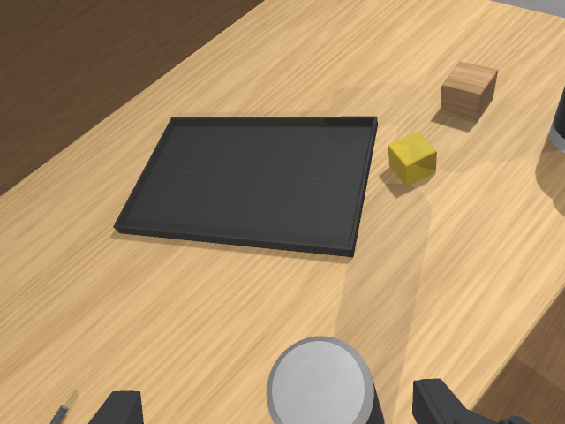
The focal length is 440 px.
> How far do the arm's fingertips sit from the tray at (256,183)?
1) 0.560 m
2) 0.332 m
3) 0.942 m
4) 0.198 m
2) 0.332 m
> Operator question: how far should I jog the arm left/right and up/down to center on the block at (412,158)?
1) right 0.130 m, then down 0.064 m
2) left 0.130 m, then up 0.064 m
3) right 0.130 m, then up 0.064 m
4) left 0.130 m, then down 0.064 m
3) right 0.130 m, then up 0.064 m
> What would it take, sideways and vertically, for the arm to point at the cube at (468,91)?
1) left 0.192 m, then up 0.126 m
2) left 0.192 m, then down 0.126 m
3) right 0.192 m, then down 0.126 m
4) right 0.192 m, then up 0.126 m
4) right 0.192 m, then up 0.126 m
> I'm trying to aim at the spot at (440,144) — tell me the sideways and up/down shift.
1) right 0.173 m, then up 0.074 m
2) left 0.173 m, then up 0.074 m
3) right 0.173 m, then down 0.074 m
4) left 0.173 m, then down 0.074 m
1) right 0.173 m, then up 0.074 m
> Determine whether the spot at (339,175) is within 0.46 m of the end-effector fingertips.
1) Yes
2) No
1) Yes
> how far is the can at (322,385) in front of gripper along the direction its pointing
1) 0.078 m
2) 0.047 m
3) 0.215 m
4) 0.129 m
2) 0.047 m
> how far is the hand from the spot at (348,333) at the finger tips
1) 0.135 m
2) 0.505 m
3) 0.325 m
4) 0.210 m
4) 0.210 m
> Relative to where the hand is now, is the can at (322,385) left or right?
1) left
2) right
2) right
